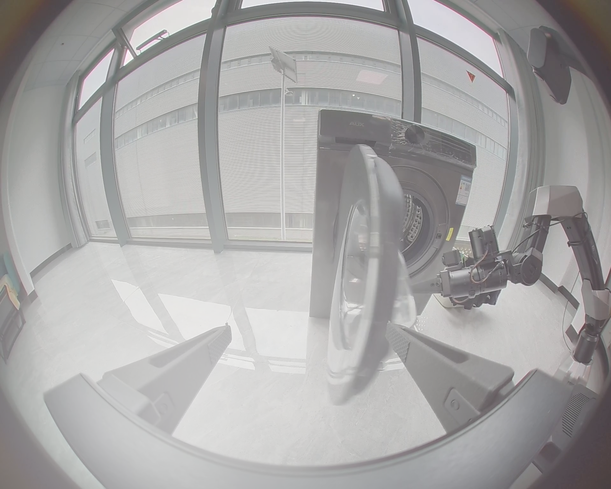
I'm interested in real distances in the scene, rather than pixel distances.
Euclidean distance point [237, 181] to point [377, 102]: 121.7 cm
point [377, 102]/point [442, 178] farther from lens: Point [377, 102]
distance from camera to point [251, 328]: 69.4 cm
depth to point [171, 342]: 55.3 cm
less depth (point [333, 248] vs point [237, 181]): Point [333, 248]
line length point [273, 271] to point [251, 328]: 47.1 cm
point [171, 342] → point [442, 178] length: 126.1 cm
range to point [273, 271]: 111.9 cm
